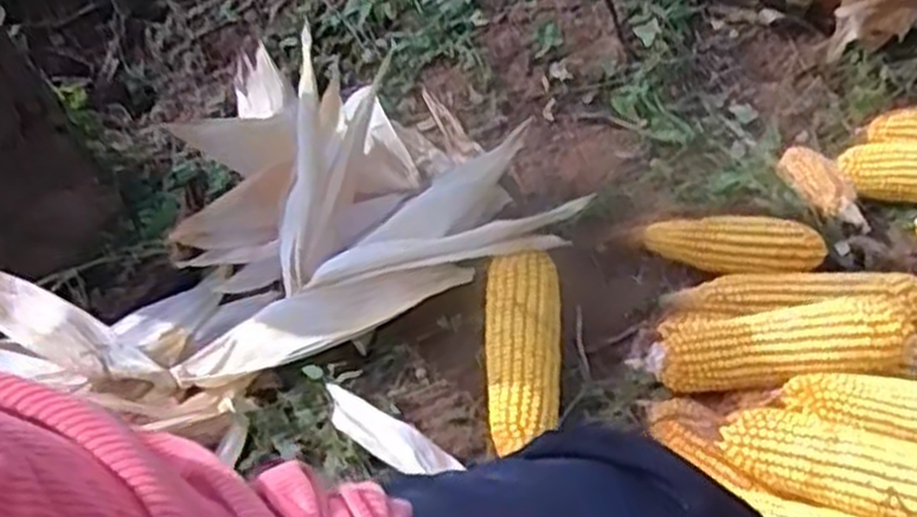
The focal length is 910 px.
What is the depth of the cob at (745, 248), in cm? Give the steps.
Opposite edges: (641, 244), (826, 244)
Real size: about 16.9 cm
Apparent size = 826 - 641 = 185 px
Depth = focal length * real size / apparent size = 910 * 16.9 / 185 = 83.1 cm
